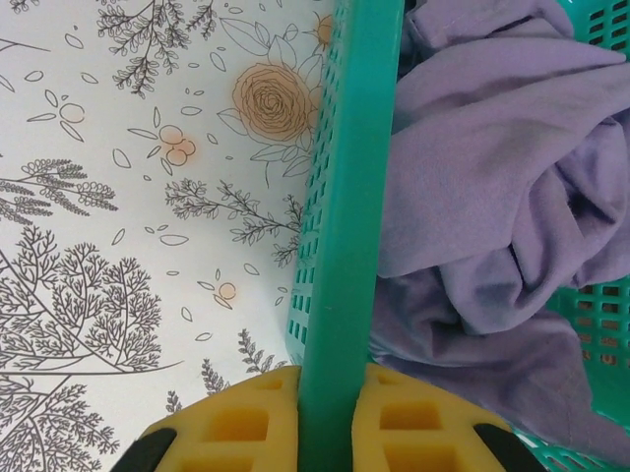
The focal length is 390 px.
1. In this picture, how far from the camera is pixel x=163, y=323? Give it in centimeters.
roughly 16 cm
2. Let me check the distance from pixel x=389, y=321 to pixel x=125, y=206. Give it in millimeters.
roughly 127 mm
